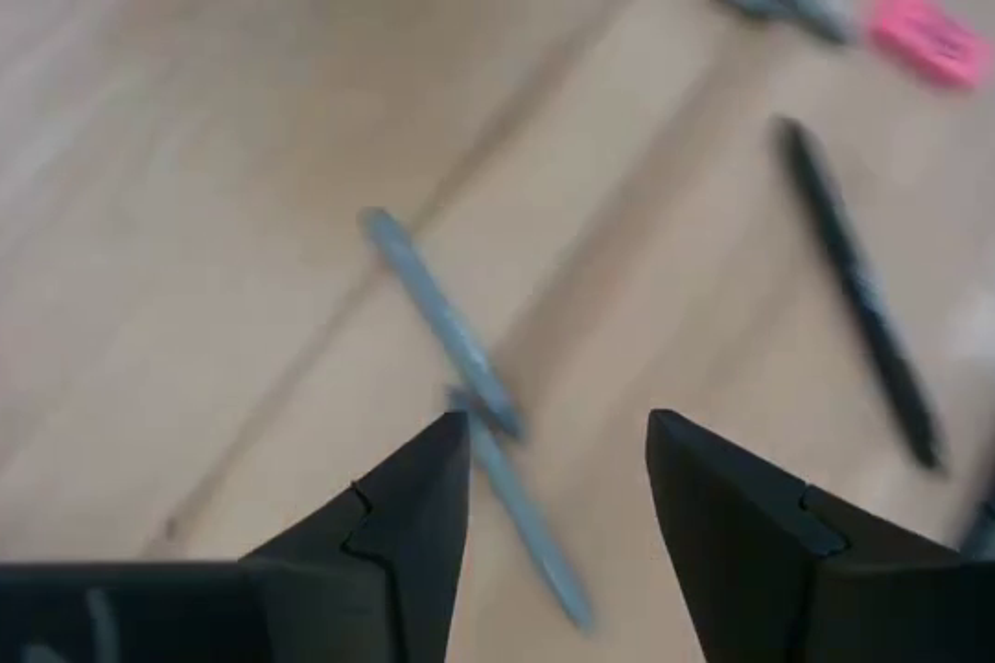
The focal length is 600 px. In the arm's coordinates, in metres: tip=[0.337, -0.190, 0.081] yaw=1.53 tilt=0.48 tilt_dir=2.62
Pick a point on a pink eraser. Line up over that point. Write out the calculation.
Pink eraser: at (931, 39)
Going straight down, the gripper lands at: (476, 414)
Error right in the image ≈ 0.189 m
Error up in the image ≈ 0.150 m
Image right, in the arm's axes = (cos(yaw), sin(yaw)) = (cos(1.53), sin(1.53)) = (0.041, 0.999)
Image up, in the arm's axes = (-sin(yaw), cos(yaw)) = (-0.999, 0.041)
Move = error right × image right + error up × image up = 0.189 × (0.041, 0.999) + 0.150 × (-0.999, 0.041) = (-0.142, 0.195) m
New position = tip + move = (0.337, -0.190) + (-0.142, 0.195) = (0.195, 0.005) m
Distance to move = √((-0.142)² + 0.195²) = 0.241 m
Already lined up (within 0.02 m)? 0.241 ≥ 0.02, so no
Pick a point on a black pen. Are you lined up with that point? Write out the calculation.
Black pen: at (857, 288)
Going straight down, the gripper lands at: (476, 414)
Error right in the image ≈ 0.144 m
Error up in the image ≈ 0.045 m
Image right, in the arm's axes = (cos(yaw), sin(yaw)) = (cos(1.53), sin(1.53)) = (0.041, 0.999)
Image up, in the arm's axes = (-sin(yaw), cos(yaw)) = (-0.999, 0.041)
Move = error right × image right + error up × image up = 0.144 × (0.041, 0.999) + 0.045 × (-0.999, 0.041) = (-0.039, 0.146) m
New position = tip + move = (0.337, -0.190) + (-0.039, 0.146) = (0.298, -0.044) m
Distance to move = √((-0.039)² + 0.146²) = 0.151 m
Lined up (within 0.02 m)? 0.151 ≥ 0.02, so no
